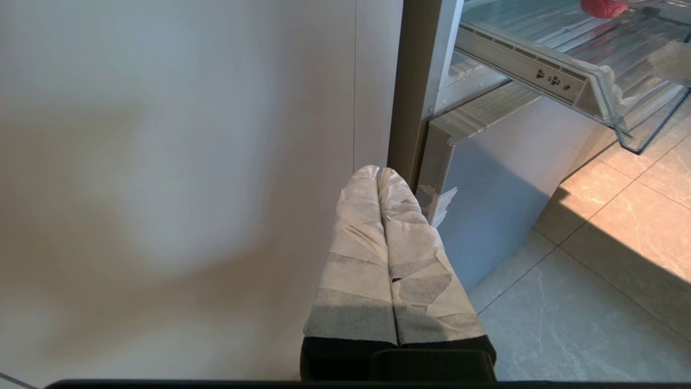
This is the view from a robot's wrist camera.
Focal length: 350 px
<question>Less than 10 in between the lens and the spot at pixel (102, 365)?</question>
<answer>no</answer>
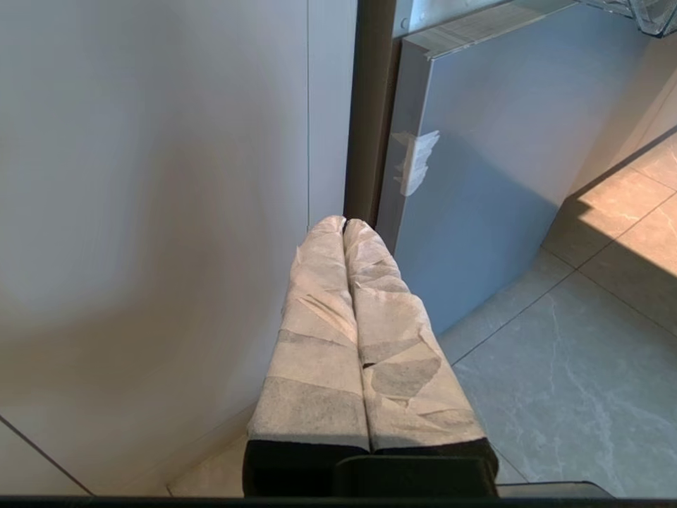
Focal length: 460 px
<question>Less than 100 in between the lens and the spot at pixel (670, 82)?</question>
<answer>yes</answer>
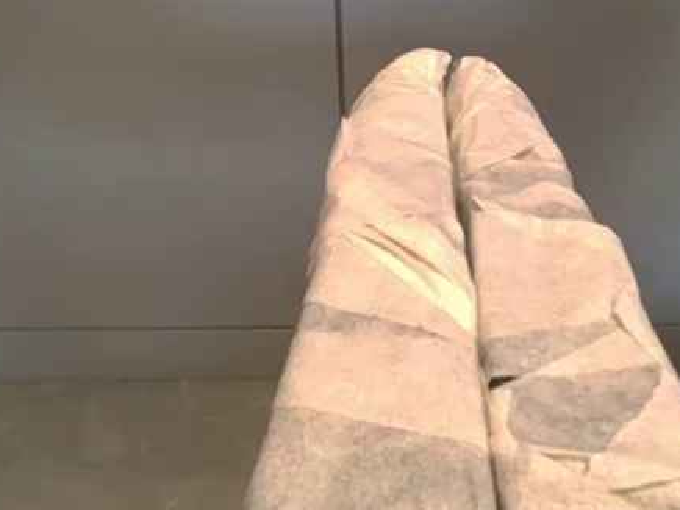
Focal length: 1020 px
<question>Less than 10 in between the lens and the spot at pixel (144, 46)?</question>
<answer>no</answer>
